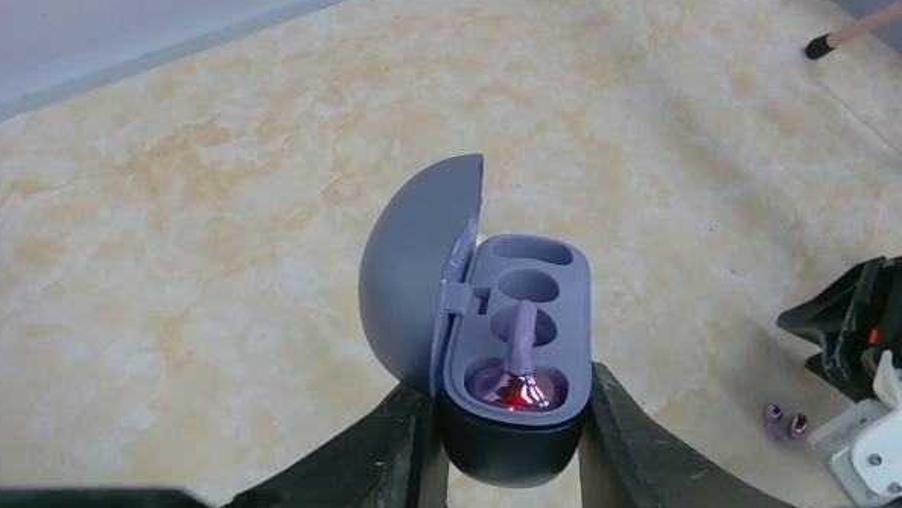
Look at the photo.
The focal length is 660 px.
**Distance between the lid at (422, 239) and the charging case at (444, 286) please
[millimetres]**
approx. 9 millimetres

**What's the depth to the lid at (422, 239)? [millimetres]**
approx. 109 millimetres

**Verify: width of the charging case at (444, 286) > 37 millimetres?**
yes

